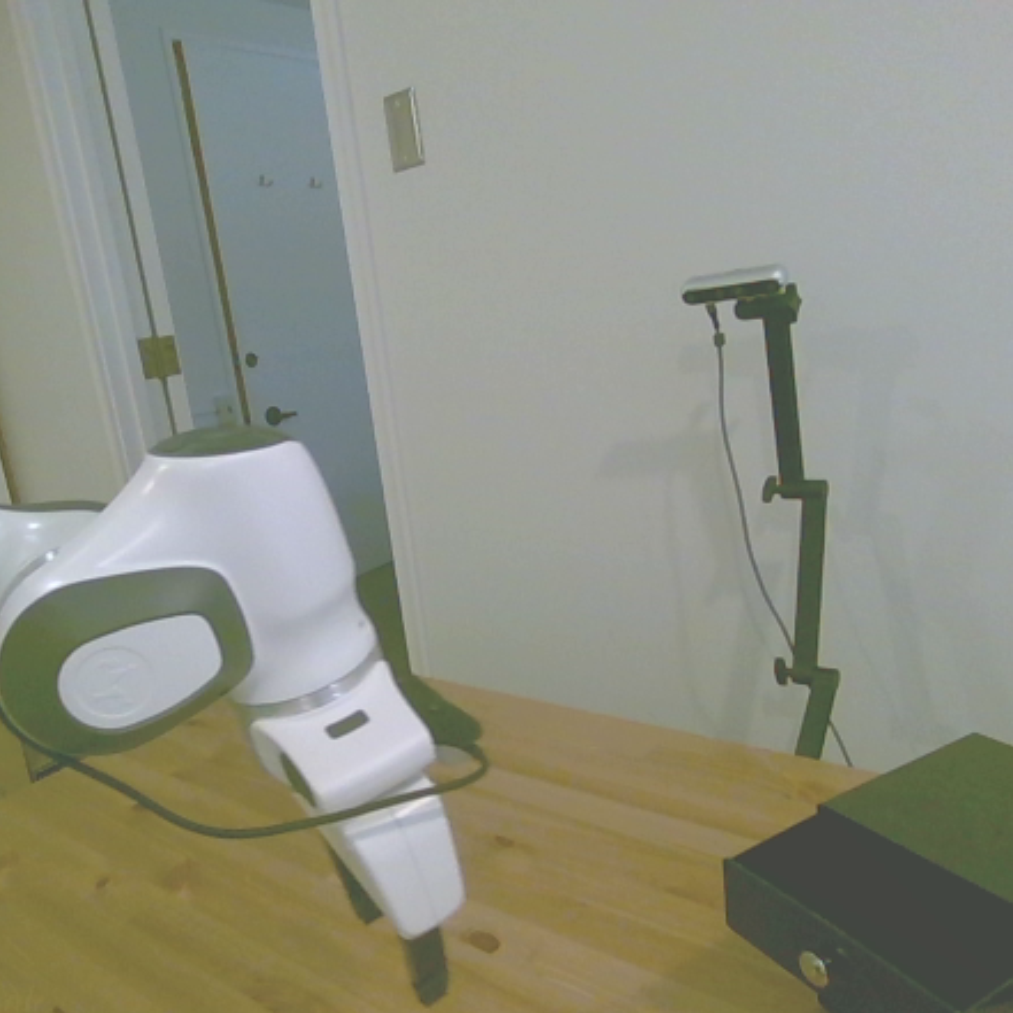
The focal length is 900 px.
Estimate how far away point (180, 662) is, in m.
0.403
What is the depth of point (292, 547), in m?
0.430
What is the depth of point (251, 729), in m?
0.468
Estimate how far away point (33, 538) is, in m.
0.477
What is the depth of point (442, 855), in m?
0.443
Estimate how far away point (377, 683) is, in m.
0.473
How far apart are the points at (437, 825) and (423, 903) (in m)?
0.039
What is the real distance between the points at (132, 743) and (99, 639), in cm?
5.3
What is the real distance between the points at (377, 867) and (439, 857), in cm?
3.2
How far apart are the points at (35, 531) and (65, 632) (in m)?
0.122
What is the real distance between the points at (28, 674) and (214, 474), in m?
0.117
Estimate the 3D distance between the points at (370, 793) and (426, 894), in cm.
6.1
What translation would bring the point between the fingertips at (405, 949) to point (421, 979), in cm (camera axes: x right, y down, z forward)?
1.2, -0.8, -5.6
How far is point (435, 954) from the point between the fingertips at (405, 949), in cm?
6.5
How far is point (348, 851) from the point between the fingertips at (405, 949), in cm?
11.8
